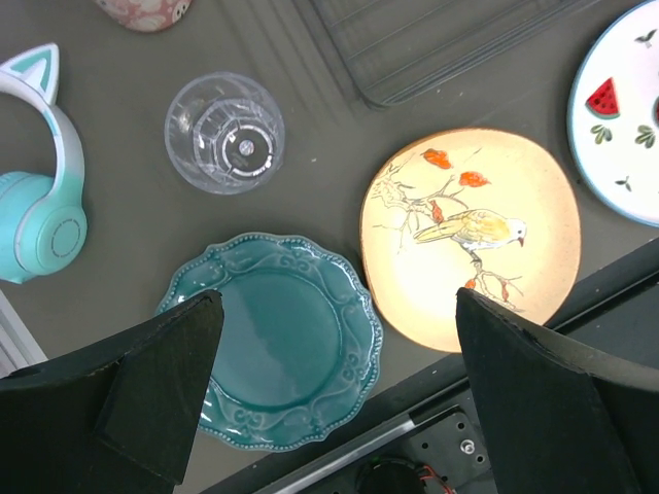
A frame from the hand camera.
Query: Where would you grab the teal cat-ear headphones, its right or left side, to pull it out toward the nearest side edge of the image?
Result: left
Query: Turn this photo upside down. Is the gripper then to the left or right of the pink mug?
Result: left
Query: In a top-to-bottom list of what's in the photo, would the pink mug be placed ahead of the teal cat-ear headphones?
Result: yes
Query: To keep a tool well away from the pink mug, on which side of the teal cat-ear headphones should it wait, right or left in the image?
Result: left
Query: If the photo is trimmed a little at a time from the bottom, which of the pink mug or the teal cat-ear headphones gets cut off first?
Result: the teal cat-ear headphones
